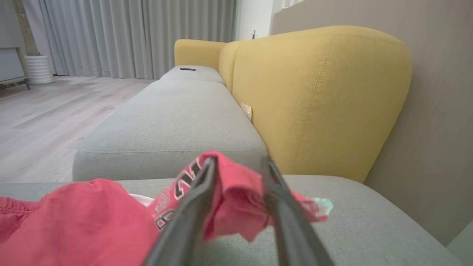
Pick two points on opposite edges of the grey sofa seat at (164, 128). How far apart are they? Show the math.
True size ≈ 51.2 cm
Edge pixels: (92, 132), (251, 124)
Apparent size = √((251 − 92)² + (132 − 124)²) = 159 px
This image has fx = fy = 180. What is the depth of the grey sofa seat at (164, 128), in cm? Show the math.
Depth = focal length × true size ÷ apparent size = 180 × 51.2 ÷ 159 = 58.0 cm
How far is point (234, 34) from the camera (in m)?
3.248
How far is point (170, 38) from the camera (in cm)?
311.9
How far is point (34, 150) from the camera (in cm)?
101.2
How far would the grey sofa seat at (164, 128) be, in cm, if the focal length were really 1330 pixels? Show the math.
Depth = focal length × true size ÷ apparent size = 1330 × 51.2 ÷ 159 = 428.3 cm
